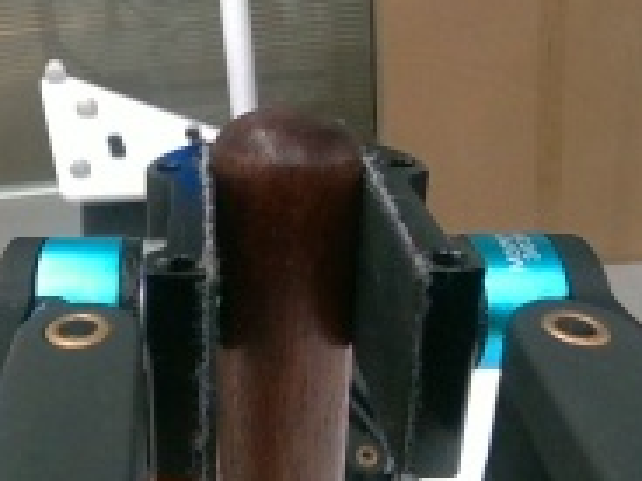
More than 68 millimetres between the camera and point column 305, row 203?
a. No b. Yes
b
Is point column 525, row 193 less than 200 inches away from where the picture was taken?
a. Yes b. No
a
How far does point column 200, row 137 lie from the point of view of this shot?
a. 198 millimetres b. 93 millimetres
a
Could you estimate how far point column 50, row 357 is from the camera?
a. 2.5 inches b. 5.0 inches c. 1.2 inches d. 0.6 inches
a
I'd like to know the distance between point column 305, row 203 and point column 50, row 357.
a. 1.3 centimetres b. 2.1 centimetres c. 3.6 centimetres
c
